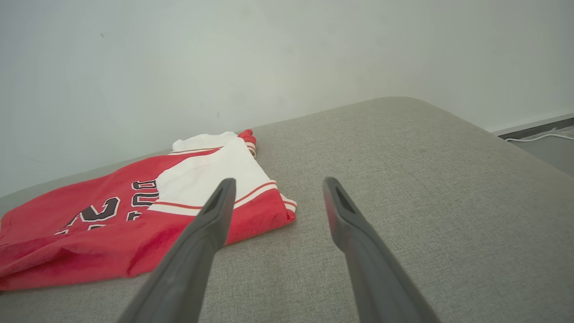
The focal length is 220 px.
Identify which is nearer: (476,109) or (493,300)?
(493,300)

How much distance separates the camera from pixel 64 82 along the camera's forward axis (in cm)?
49.9

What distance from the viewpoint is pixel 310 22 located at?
48.5 centimetres

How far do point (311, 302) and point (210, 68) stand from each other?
0.519 meters

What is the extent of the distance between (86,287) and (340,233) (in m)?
0.262

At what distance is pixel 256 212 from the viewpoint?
207 mm

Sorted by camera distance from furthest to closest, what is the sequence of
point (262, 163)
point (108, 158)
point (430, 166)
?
point (108, 158)
point (262, 163)
point (430, 166)

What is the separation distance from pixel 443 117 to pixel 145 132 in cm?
66.6

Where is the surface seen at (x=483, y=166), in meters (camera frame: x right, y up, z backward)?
(0.215, -0.006, -0.233)

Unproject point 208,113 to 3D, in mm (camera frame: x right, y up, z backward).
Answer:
(-200, 122, -575)

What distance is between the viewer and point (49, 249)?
201mm

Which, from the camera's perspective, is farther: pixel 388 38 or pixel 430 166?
pixel 388 38

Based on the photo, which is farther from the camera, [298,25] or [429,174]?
[298,25]

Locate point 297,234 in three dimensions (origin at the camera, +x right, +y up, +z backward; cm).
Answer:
(1.1, -7.0, -20.7)

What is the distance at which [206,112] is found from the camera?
0.572m

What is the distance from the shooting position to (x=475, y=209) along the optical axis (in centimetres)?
19.4

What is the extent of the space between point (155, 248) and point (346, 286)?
0.586ft

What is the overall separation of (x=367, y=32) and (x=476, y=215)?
1.536ft

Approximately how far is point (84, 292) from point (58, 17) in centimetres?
56.3

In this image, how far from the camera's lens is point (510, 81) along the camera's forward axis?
604 mm

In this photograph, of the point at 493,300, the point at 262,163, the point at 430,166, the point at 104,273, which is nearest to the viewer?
the point at 493,300

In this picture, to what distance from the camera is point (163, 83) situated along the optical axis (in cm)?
52.5

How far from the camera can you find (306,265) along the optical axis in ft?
0.603
